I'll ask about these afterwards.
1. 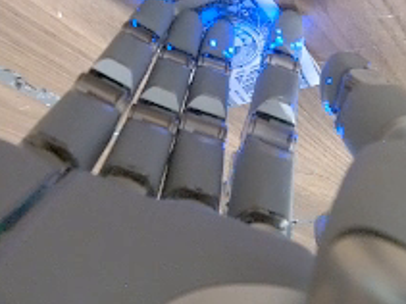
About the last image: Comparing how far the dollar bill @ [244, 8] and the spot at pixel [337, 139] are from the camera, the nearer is the dollar bill @ [244, 8].
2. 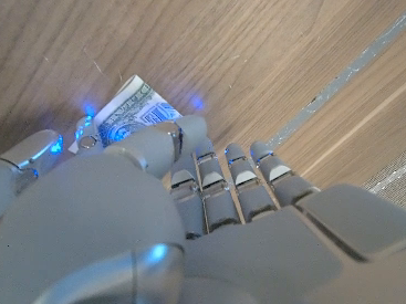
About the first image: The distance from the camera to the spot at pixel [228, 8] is 14.1 cm.
